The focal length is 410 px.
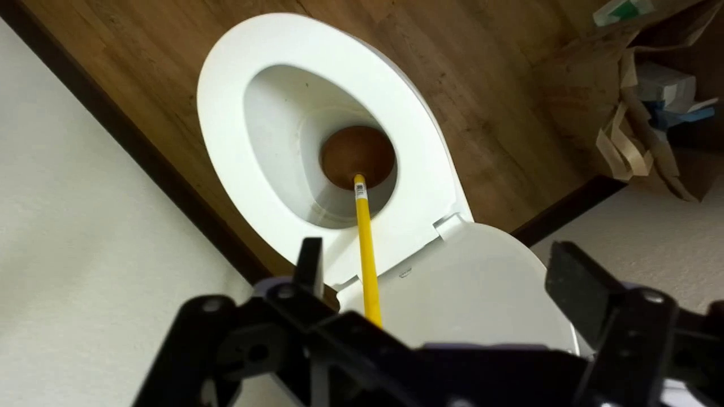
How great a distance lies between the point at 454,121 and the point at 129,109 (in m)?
0.868

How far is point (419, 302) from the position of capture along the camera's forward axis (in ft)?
2.052

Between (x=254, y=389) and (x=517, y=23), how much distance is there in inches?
40.39

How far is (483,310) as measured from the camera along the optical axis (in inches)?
20.91

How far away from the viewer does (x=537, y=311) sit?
455mm

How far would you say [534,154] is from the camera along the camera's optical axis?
1061 mm

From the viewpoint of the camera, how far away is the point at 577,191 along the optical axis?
1.078m

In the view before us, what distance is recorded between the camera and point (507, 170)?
42.61 inches

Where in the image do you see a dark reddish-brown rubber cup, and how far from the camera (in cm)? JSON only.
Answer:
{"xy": [357, 152], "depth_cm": 81.6}

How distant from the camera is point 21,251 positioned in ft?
2.217

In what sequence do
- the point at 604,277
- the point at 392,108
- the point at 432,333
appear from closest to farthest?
the point at 604,277 → the point at 432,333 → the point at 392,108

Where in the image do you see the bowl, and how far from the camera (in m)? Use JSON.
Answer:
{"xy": [274, 113], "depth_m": 0.778}

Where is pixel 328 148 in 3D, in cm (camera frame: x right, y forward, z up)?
(-6.6, 84.0, 11.6)

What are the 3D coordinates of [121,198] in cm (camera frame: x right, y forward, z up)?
(-53.2, 92.1, 1.7)

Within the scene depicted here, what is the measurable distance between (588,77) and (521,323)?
0.513 m

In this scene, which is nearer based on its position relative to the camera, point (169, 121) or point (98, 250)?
point (98, 250)

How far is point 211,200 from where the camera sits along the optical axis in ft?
3.859

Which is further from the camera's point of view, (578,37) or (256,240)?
(256,240)

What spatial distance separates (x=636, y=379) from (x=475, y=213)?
1.086 m

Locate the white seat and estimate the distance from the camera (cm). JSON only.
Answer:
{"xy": [222, 113], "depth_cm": 67.1}
